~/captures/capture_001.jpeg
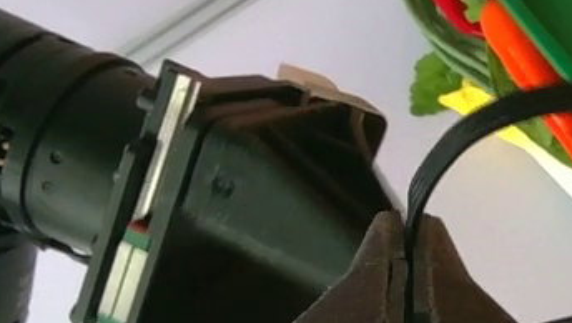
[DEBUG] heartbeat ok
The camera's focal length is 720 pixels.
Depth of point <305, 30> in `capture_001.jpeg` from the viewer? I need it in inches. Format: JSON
{"result_in": 34.5}
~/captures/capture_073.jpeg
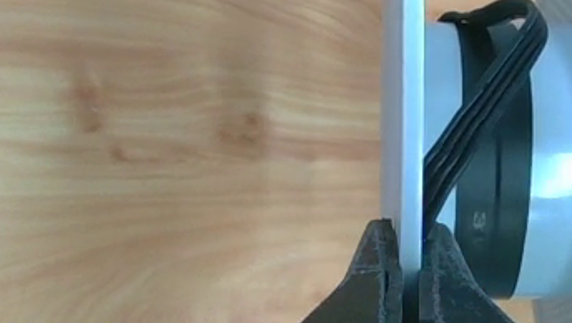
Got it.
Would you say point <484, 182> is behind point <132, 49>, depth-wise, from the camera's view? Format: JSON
{"result": false}
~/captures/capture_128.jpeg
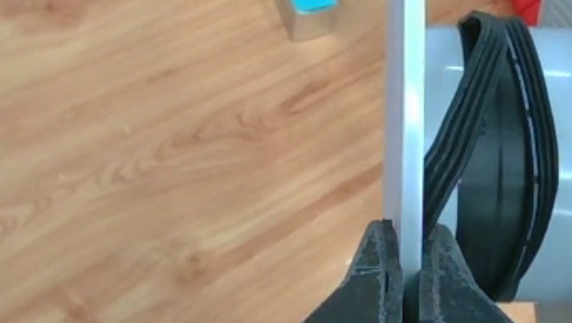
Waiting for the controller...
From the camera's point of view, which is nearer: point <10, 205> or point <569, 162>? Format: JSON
{"result": "point <569, 162>"}
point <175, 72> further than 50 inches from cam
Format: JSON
{"result": false}
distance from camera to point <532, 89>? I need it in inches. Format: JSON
{"result_in": 6.2}
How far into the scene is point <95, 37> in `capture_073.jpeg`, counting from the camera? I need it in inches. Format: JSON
{"result_in": 16.3}
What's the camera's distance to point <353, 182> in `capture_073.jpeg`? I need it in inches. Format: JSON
{"result_in": 18.3}
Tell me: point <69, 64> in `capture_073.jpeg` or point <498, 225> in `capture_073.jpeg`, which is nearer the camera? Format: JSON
{"result": "point <498, 225> in `capture_073.jpeg`"}
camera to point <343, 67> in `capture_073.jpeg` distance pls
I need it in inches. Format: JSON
{"result_in": 18.4}
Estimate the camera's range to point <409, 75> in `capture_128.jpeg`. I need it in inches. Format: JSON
{"result_in": 4.5}
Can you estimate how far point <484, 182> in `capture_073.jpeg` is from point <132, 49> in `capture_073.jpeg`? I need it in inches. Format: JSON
{"result_in": 11.7}
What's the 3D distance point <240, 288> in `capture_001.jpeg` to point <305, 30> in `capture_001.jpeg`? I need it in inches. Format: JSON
{"result_in": 28.1}
